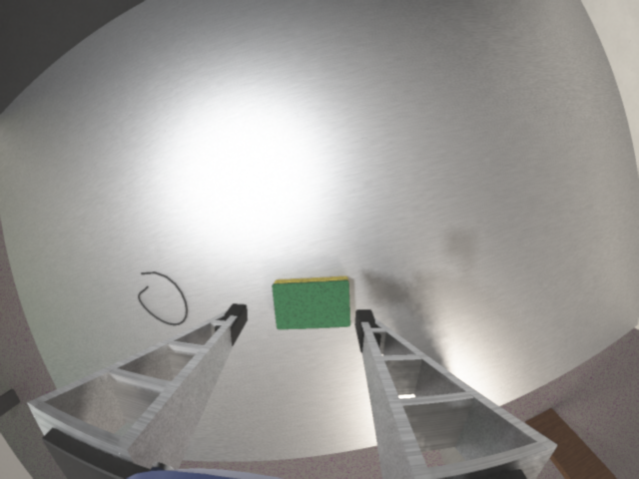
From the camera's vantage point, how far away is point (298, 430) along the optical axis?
0.470 metres

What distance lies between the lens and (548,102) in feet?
1.238

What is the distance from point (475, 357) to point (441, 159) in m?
0.335

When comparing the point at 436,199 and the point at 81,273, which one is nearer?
the point at 436,199

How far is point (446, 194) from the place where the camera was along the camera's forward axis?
0.408 metres

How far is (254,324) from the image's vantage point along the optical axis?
444mm

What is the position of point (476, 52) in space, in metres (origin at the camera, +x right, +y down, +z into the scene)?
(0.256, -0.304, 0.374)

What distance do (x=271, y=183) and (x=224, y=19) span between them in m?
0.297

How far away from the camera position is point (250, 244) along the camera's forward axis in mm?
428

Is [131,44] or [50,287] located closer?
[131,44]

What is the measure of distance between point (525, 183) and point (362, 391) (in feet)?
1.430

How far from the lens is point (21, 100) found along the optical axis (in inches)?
16.01

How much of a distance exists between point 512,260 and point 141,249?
1.998 feet

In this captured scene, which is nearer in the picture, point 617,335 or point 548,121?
point 548,121

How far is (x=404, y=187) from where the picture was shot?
0.409 meters

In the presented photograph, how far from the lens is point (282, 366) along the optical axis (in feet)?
1.483

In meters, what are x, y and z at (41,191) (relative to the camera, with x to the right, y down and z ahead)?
(-0.584, -0.102, 0.432)

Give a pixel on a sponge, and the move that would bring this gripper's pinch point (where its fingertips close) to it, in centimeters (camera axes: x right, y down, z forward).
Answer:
(312,302), offset (0.0, 4.6, 25.1)
